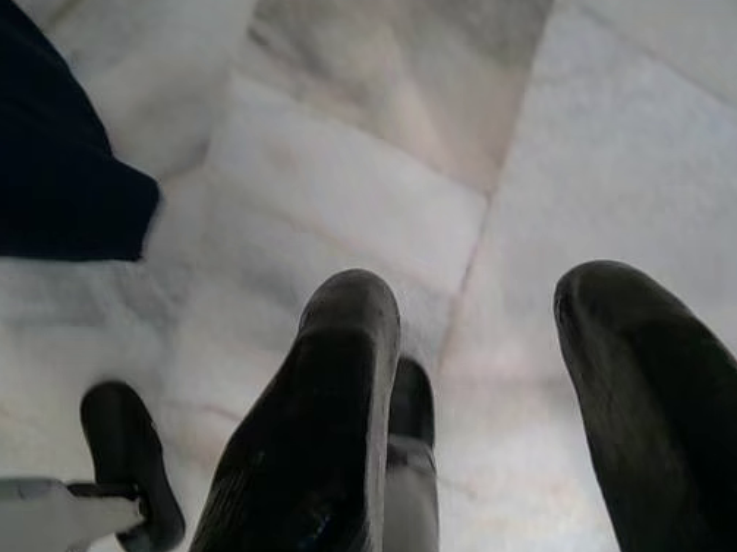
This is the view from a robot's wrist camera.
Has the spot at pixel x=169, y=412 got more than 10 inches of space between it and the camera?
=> yes
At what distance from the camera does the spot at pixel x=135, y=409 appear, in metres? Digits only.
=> 0.618
